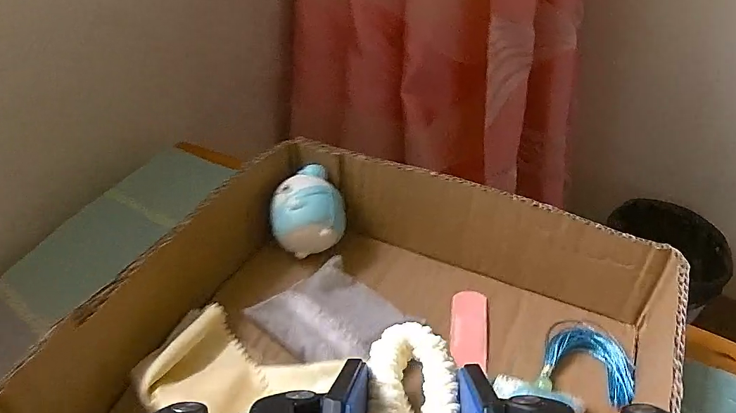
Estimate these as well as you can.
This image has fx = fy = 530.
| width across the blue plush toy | 47 mm |
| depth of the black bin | 966 mm |
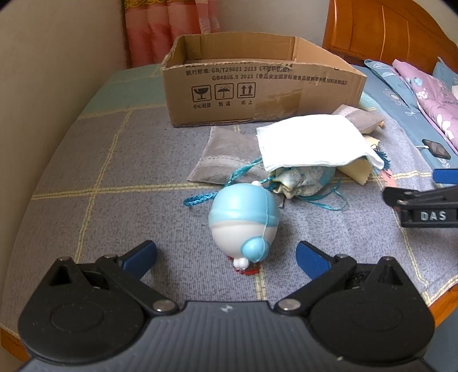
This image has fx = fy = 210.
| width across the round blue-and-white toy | 45 mm |
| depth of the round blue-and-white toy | 122 mm |
